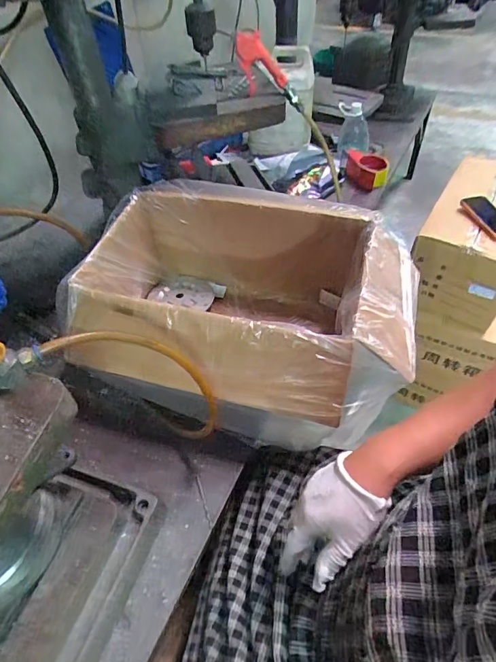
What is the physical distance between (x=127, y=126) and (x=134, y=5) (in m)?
0.757

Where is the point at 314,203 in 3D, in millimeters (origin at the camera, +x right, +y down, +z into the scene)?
(114, -220, 733)

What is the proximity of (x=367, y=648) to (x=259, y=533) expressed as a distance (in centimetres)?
32.0

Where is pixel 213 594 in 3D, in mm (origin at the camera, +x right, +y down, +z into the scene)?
(-51, 385, 621)

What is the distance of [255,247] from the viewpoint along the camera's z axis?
82.6cm

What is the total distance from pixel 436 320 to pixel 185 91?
80.7cm

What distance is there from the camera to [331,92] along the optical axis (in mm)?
1487

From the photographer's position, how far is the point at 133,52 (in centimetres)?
159.4

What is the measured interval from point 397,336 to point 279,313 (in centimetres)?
29.6

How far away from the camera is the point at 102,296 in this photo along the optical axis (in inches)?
25.03

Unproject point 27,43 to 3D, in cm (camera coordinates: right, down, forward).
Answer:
(-52.6, -68.7, 101.6)

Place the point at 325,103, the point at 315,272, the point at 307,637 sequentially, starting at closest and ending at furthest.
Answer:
the point at 307,637 → the point at 315,272 → the point at 325,103

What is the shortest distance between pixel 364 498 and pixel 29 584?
406 mm

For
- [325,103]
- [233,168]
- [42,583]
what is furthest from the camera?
[325,103]

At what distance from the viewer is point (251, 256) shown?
845 millimetres

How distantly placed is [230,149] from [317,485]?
1061mm

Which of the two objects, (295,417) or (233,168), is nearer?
(295,417)

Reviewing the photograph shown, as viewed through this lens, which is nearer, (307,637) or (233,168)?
(307,637)

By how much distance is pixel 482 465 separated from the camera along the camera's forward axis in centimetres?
28.2

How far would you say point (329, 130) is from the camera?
4.982 ft

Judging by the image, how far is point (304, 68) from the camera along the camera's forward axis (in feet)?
3.506

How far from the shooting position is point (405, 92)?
5.572ft

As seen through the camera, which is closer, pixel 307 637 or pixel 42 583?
pixel 307 637
